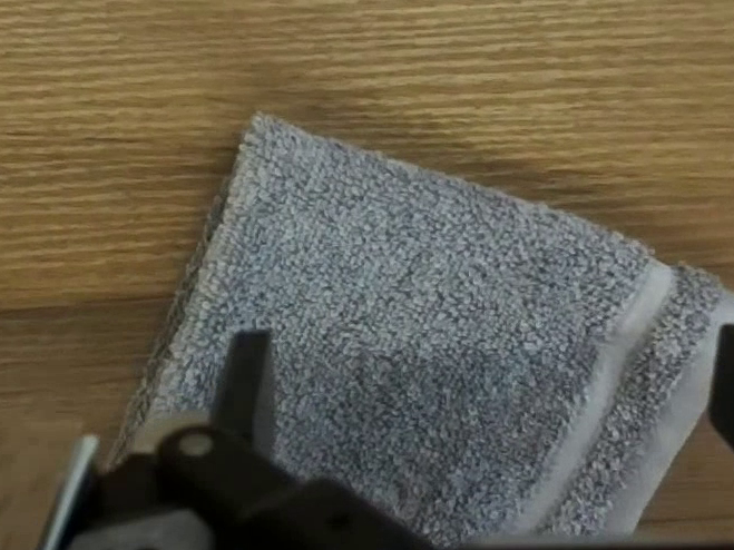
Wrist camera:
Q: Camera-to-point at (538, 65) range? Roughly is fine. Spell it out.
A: twenty-six centimetres
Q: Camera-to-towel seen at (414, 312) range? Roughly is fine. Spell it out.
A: twenty-six centimetres
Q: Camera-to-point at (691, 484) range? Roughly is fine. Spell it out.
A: thirty-one centimetres
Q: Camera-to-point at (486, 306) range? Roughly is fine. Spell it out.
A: twenty-six centimetres
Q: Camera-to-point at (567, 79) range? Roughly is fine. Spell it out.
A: twenty-six centimetres
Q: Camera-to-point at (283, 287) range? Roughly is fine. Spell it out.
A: twenty-six centimetres
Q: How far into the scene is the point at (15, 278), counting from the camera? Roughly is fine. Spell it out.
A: twenty-six centimetres
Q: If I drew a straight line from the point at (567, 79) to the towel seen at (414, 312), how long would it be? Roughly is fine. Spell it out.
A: nine centimetres
